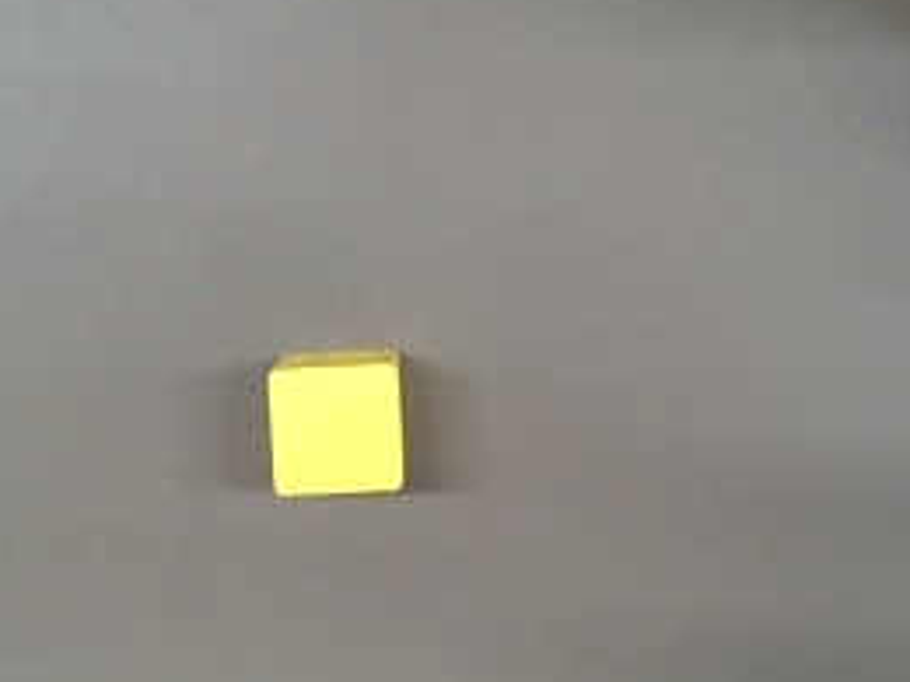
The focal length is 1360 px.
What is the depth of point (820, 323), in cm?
55.4
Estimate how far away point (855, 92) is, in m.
0.545
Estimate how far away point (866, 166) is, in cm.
54.7
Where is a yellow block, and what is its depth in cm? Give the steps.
Position in the image: (337, 400)
Edges: (332, 355), (340, 494)
Apparent size = sqrt((340 - 332)**2 + (494 - 355)**2) = 139 px
Actual size ~ 5.4 cm
Depth = focal length * actual size / apparent size = 1360 * 5.4 / 139 = 52.8 cm
